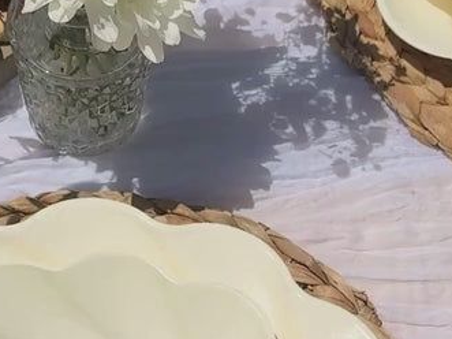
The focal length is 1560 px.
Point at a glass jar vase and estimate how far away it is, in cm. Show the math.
Location: (74, 82)
Edges: (11, 2), (123, 140)
Apparent size = sqrt((123 - 11)^2 + (140 - 2)^2) = 178 px
Actual size ≈ 9.1 cm
Depth = focal length * actual size / apparent size = 1560 * 9.1 / 178 = 79.8 cm
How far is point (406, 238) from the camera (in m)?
0.879
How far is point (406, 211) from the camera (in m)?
0.883
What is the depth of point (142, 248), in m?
0.765
